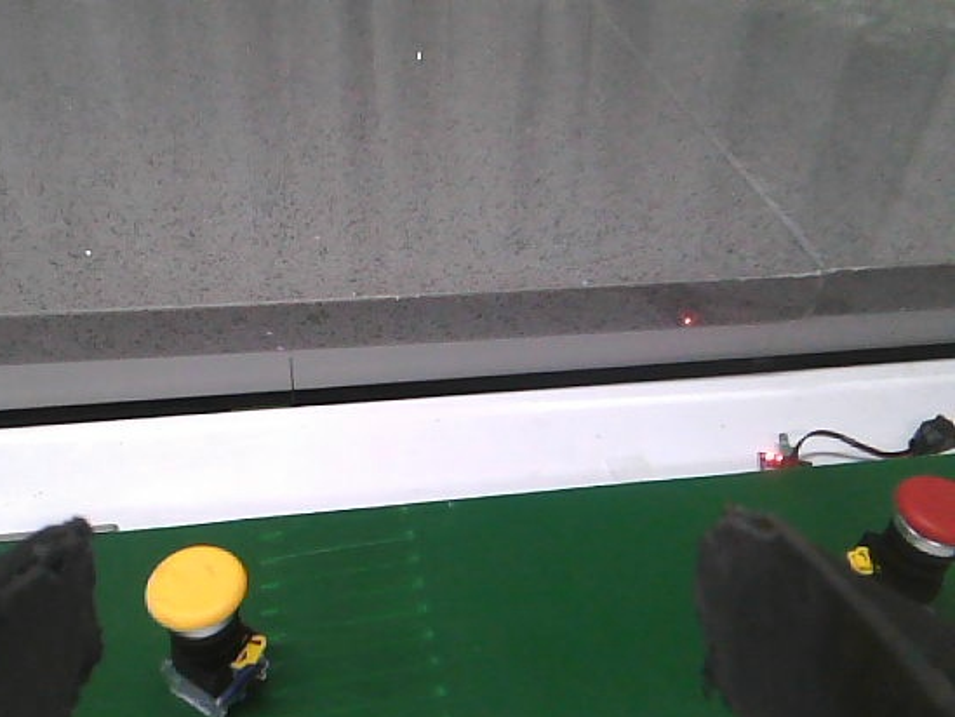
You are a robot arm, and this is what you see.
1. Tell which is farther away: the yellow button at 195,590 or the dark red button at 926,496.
The dark red button
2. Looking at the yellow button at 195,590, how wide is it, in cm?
3.8 centimeters
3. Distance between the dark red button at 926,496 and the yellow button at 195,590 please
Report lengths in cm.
33.7 centimeters
